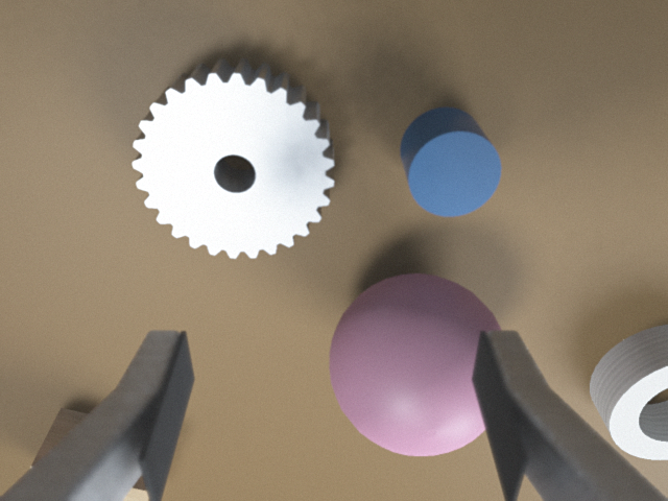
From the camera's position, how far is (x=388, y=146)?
0.18m

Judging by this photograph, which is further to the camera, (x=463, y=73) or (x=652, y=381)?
(x=652, y=381)

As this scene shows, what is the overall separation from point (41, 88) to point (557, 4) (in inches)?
5.76

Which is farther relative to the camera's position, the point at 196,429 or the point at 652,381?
the point at 196,429

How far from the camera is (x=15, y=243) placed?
19.2 centimetres

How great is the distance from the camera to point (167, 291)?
7.99 inches

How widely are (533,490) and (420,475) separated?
55 millimetres

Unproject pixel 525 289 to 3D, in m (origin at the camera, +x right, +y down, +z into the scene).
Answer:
(0.068, 0.014, 0.205)

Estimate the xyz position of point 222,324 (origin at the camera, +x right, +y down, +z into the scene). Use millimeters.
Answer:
(-41, 27, 211)

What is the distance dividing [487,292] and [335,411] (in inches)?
3.18

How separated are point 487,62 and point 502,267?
0.07 m

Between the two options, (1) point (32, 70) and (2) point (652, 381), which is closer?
(1) point (32, 70)

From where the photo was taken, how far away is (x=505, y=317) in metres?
0.21

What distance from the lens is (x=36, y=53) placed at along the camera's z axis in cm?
16.0

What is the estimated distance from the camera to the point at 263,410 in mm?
235

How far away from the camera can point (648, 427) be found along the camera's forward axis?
0.738 ft

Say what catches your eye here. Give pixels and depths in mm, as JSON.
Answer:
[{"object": "ball", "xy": [411, 363], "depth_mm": 157}, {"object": "cylinder", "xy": [449, 162], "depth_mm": 156}, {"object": "gear", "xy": [248, 130], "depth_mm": 155}]

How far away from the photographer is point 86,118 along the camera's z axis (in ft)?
0.56
